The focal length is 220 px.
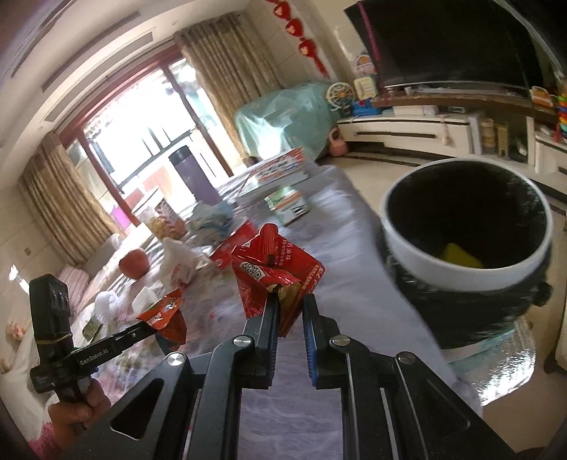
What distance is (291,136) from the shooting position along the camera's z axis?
1.412m

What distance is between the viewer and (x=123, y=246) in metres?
1.445

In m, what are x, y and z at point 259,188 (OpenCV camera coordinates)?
(-0.052, -0.098, 0.386)

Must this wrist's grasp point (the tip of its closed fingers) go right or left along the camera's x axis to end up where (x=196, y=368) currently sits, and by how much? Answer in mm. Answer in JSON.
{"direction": "left", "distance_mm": 34}

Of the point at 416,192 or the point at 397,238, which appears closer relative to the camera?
the point at 397,238

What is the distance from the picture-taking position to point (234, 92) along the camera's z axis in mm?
1737

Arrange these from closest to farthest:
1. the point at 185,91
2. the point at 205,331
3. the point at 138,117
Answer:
the point at 205,331
the point at 185,91
the point at 138,117

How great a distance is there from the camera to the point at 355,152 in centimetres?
150.3

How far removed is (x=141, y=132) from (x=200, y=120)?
1188 mm

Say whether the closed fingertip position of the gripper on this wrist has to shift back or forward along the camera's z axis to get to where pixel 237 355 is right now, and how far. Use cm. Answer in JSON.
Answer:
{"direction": "back", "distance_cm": 5.9}

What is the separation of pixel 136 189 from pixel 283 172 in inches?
113.95

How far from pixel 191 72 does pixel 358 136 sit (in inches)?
67.92

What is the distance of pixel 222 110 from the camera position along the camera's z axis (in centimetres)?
172.7

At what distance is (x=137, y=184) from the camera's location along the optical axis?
2.418 metres

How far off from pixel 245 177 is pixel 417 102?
1.005m

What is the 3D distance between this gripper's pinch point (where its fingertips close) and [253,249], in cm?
3.9

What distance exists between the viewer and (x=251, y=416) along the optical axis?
11.8cm

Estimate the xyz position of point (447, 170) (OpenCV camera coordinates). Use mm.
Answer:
(189, -86, 199)

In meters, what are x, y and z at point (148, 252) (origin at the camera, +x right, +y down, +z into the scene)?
(-0.404, 0.029, 0.541)

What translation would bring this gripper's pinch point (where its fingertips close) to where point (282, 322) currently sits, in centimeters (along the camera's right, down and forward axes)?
(-0.4, 0.6, -1.8)

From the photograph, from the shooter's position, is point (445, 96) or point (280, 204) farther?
point (445, 96)

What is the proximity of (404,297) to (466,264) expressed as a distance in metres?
0.151

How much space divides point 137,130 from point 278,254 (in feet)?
10.328

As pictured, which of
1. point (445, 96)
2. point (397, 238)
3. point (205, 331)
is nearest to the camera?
point (397, 238)

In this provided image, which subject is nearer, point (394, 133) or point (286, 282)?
point (286, 282)

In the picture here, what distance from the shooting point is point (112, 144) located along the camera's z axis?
197.7cm

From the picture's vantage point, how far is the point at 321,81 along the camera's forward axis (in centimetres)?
146.9
